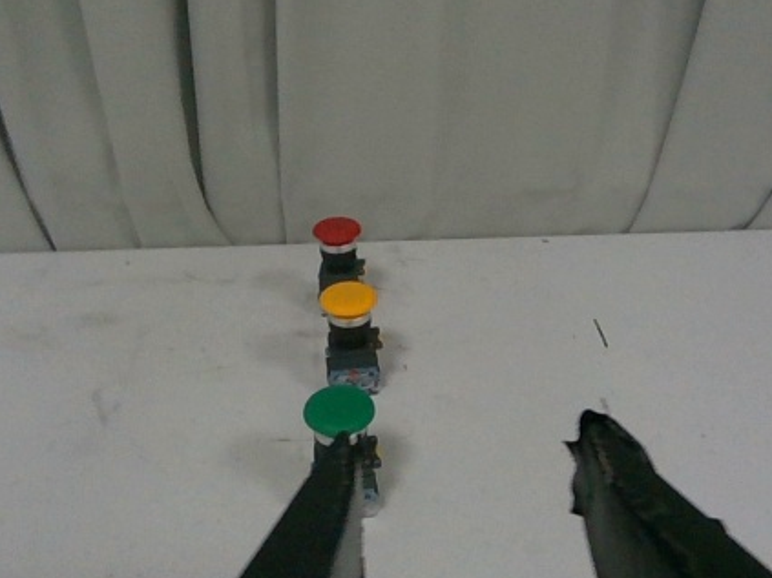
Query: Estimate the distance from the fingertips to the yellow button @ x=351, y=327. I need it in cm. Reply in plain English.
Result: About 37.7 centimeters straight-line.
